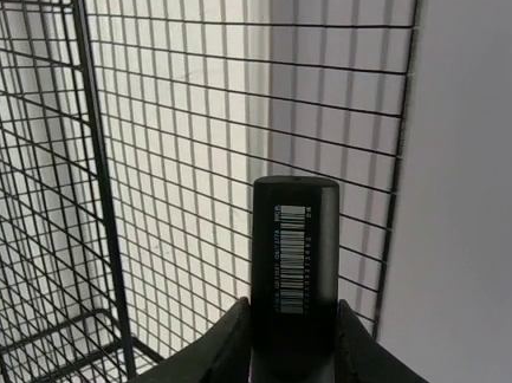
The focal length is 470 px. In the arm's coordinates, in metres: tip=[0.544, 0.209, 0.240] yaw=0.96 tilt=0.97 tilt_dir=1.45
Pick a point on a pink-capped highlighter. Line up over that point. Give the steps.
Pink-capped highlighter: at (296, 209)
Where the gripper would land: (8, 168)
Gap right in the image ≈ -0.007 m (measured in the arm's xy plane; from this camera angle, the point appears right of the landing spot)
Gap up in the image ≈ 0.036 m (measured in the arm's xy plane; from this camera angle, the point appears below the landing spot)
Image right, in the arm's axes = (cos(yaw), sin(yaw)) = (cos(0.96), sin(0.96)) = (0.574, 0.819)
Image up, in the arm's axes = (-sin(yaw), cos(yaw)) = (-0.819, 0.574)
Move = gap right * image right + gap up * image up = -0.007 * (0.574, 0.819) + 0.036 * (-0.819, 0.574) = (-0.034, 0.015) m
Goal = tip + move = (0.544, 0.209) + (-0.034, 0.015) = (0.510, 0.224) m
Length of the move = sqrt((-0.034)^2 + 0.015^2) = 0.037 m
Lined up before moving (within 0.02 m)? 0.037 >= 0.02, so no
